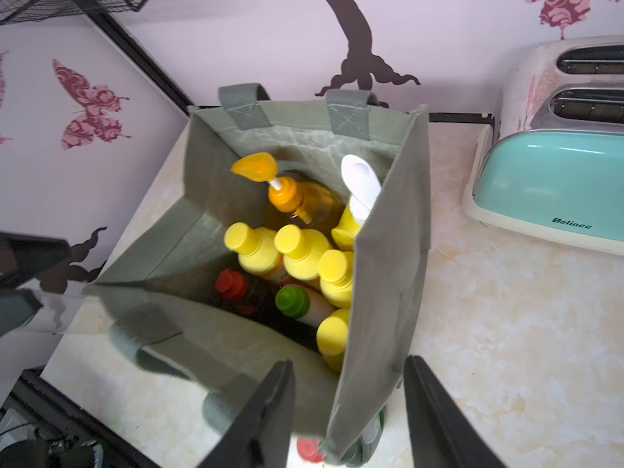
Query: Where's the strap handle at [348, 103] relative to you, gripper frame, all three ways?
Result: To get to the strap handle at [348, 103]: 2 mm left, 75 mm up and 184 mm forward.
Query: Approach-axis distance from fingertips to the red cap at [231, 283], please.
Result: 179 mm from the fingertips.
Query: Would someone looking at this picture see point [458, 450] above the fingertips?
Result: No.
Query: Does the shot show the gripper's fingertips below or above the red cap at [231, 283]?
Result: In the shot, the gripper's fingertips are below the red cap at [231, 283].
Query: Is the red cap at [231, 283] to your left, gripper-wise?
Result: yes
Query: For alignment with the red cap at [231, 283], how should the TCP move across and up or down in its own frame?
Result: To line the gripper up with the red cap at [231, 283] in its own frame, it should move 137 mm left and 104 mm down.
